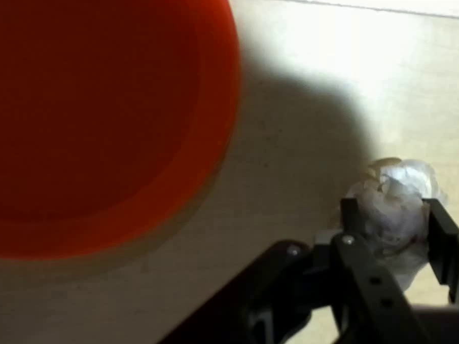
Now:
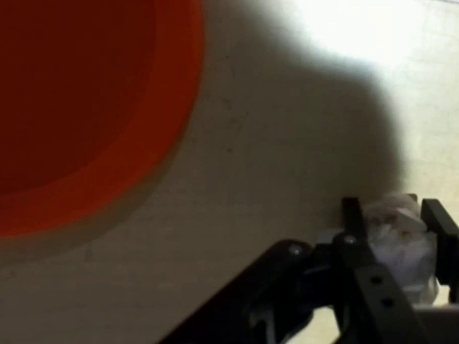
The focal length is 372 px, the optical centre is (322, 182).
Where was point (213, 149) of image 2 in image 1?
[251, 165]
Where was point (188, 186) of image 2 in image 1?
[230, 200]
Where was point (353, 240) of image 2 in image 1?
on the gripper
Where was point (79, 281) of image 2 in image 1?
[138, 291]
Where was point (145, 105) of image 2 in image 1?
[191, 131]
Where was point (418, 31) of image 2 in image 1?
[429, 46]
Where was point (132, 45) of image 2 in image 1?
[178, 79]
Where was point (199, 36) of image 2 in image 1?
[237, 68]
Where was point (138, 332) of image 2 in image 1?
hidden
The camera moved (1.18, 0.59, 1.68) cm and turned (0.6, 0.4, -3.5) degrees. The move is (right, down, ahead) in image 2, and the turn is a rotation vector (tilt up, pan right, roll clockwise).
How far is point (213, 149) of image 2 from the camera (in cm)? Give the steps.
Match in image 1: (251, 165)
Lens distortion: small
With the camera's turn undone = (251, 165) rotated by (-0.6, -0.4, 3.5) degrees = (249, 164)
Shift in x = 249 - 213 = 36 px
Pixels from centre = 249 - 322 = -73 px
Depth = (focal length * move right - pixels from centre * move ahead) / shift = (372 * 1.18 - (-73) * 1.68) / 36 = (438.96 - (-122.64)) / 36 = 561.6 / 36 = 15.6 cm
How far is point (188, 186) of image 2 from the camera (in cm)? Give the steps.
Match in image 1: (230, 200)
Lens distortion: small
With the camera's turn undone = (230, 200) rotated by (-0.6, -0.4, 3.5) degrees = (226, 198)
Shift in x = 226 - 188 = 38 px
Pixels from centre = 226 - 322 = -96 px
Depth = (focal length * move right - pixels from centre * move ahead) / shift = (372 * 1.18 - (-96) * 1.68) / 38 = (438.96 - (-161.28)) / 38 = 600.24 / 38 = 15.8 cm
